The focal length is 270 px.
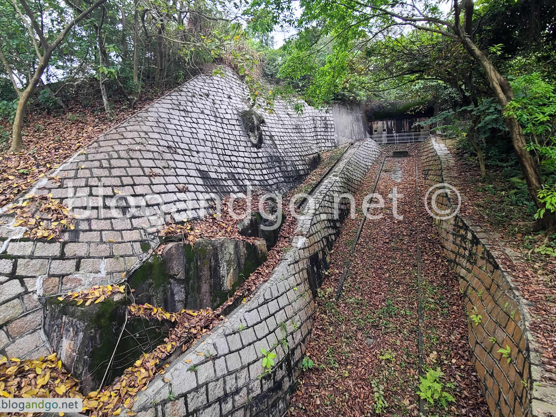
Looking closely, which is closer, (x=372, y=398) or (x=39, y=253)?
(x=39, y=253)

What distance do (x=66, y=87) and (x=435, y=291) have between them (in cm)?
1066

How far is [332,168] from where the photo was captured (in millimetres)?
10751

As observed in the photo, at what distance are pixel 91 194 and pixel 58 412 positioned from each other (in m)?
2.76

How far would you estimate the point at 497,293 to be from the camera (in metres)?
4.03

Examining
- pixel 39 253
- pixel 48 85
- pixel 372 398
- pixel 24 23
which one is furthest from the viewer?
pixel 48 85

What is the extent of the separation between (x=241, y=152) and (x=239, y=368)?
5609mm

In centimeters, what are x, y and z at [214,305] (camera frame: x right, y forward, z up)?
(-102, 423, -153)

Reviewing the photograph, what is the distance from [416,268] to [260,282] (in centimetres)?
366

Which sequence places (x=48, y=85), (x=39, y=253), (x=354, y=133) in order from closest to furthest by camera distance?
(x=39, y=253), (x=48, y=85), (x=354, y=133)

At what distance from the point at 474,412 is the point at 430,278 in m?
2.55

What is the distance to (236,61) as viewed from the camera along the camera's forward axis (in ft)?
26.2

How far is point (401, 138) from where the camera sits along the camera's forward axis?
19.3 m

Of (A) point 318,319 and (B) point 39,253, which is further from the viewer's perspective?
(A) point 318,319

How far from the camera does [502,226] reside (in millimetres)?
4994

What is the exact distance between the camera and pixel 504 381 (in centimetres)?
335

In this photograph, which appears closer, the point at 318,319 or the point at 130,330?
the point at 130,330

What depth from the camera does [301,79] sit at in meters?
15.3

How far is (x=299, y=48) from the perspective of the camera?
765cm

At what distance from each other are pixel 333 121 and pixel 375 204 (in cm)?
771

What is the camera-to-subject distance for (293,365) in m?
4.58

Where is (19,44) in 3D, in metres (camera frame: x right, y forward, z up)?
(-6.56, 6.62, 4.17)

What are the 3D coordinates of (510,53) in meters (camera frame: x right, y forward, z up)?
(5.71, 6.89, 3.82)
